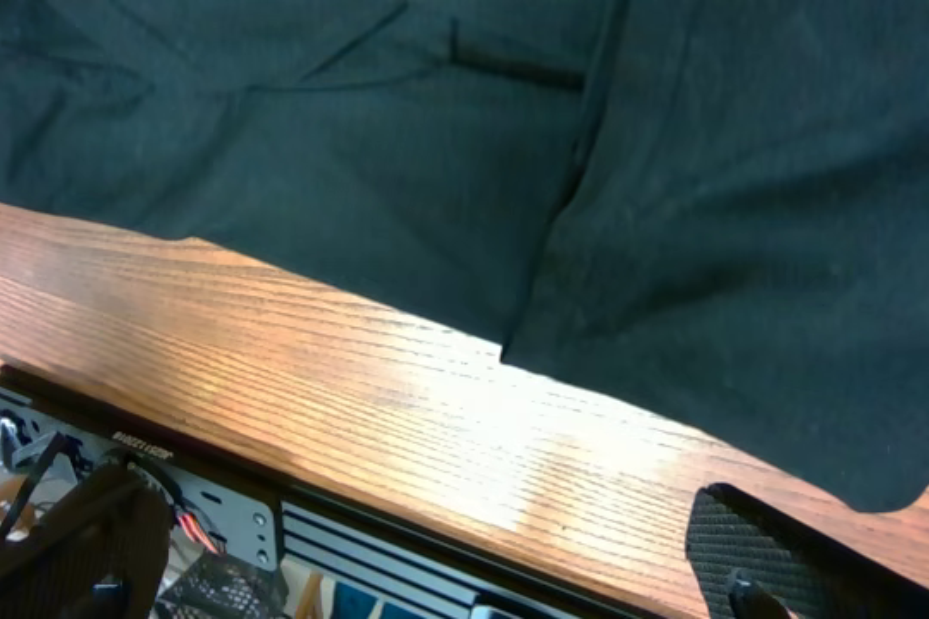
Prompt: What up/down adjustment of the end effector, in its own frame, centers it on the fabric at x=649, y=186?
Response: Up: 28 millimetres.

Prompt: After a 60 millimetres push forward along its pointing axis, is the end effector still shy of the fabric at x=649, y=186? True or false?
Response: True.

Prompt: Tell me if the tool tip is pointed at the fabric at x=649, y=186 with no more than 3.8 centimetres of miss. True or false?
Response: False.

